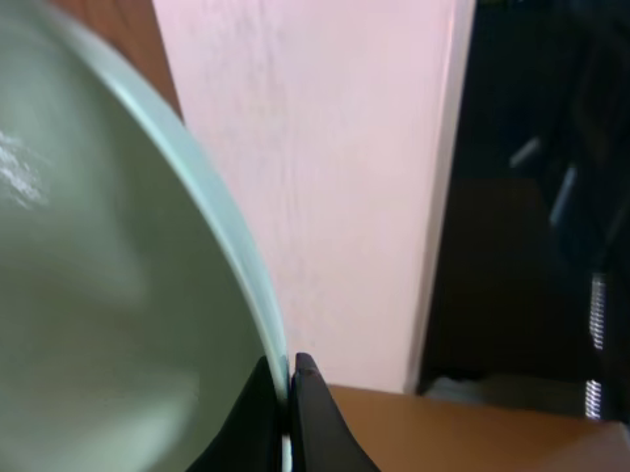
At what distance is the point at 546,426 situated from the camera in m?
0.834

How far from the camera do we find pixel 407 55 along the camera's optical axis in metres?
0.494

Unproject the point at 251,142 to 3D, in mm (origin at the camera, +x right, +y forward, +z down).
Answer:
(-90, 594, -132)

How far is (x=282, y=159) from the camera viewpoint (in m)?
0.603

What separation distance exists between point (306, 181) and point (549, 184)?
55.2 centimetres

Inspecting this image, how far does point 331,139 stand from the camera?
573 mm

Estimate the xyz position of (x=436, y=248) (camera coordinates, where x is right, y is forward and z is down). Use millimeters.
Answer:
(181, 658, 19)

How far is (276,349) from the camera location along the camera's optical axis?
0.085 m

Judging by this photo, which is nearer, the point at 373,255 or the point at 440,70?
the point at 440,70

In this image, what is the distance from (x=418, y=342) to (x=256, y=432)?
2.524 feet

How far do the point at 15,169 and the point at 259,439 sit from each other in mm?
107

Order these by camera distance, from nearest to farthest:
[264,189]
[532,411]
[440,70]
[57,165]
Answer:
[57,165]
[440,70]
[264,189]
[532,411]

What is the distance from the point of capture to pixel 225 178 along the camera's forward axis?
63.9 centimetres

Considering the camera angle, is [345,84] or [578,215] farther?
[578,215]

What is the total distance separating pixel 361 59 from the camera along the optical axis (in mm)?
503

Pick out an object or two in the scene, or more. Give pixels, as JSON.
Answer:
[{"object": "plate", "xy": [36, 262]}]

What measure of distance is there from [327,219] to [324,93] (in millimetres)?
196

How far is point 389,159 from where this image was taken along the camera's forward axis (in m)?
0.578
